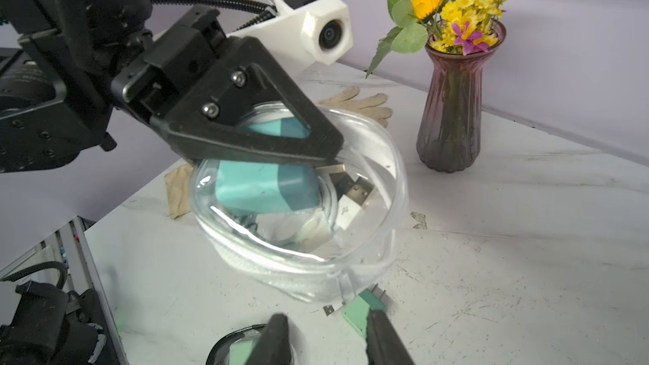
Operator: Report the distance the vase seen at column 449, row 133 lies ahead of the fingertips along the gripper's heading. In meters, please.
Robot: About 0.356 meters.
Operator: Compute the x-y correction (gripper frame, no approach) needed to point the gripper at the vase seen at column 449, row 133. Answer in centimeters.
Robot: Right by 19.5 centimeters, down by 6.3 centimeters.
